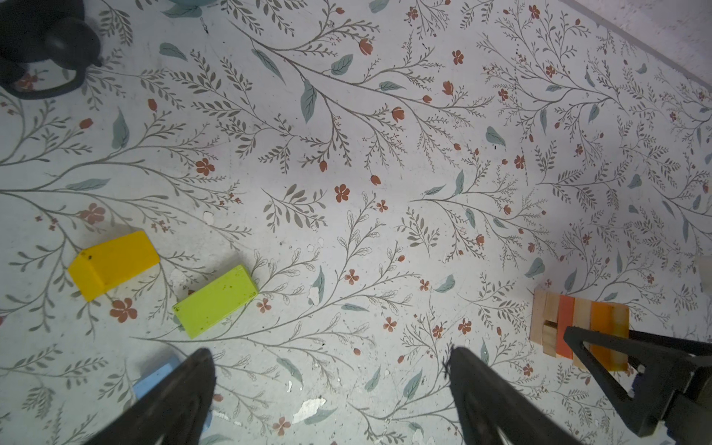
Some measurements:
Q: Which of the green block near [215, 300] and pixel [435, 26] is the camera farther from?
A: Pixel [435, 26]
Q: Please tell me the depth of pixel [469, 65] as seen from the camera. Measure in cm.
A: 30.1 centimeters
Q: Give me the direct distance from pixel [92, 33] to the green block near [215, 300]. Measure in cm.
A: 22.5 centimeters
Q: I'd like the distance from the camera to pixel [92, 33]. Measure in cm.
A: 20.0 centimeters
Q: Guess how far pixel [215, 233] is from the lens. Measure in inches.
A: 8.8 inches
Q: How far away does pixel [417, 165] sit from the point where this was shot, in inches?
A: 10.9 inches
